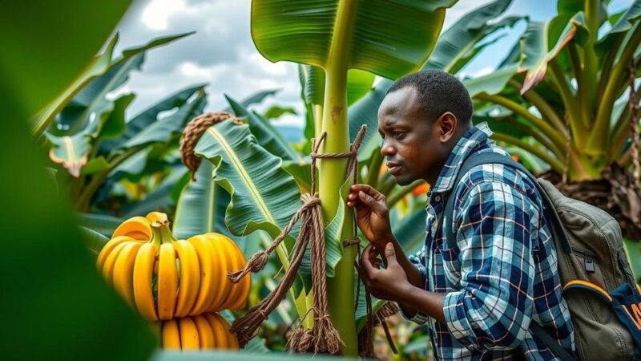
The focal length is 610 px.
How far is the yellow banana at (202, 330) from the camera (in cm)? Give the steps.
Opposite edges: (200, 315), (209, 349)
Real span ≈ 8.1 cm
Span in the image = sqrt((209 - 200)^2 + (349 - 315)^2) = 35 px
Depth = focal length * real span / span in the image = 610 * 8.1 / 35 = 141.2 cm
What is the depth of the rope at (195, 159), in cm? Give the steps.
Opposite edges: (245, 121), (191, 179)
Real span ≈ 25.8 cm
Span in the image = sqrt((245 - 191)^2 + (179 - 121)^2) = 79 px
Depth = focal length * real span / span in the image = 610 * 25.8 / 79 = 199.2 cm
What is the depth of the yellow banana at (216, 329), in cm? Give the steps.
Opposite edges: (213, 314), (225, 349)
Real span ≈ 8.9 cm
Span in the image = sqrt((225 - 213)^2 + (349 - 314)^2) = 37 px
Depth = focal length * real span / span in the image = 610 * 8.9 / 37 = 146.7 cm
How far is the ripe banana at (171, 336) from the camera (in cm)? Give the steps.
Opposite edges: (169, 320), (172, 350)
Real span ≈ 6.7 cm
Span in the image = sqrt((172 - 169)^2 + (350 - 320)^2) = 30 px
Depth = focal length * real span / span in the image = 610 * 6.7 / 30 = 136.2 cm
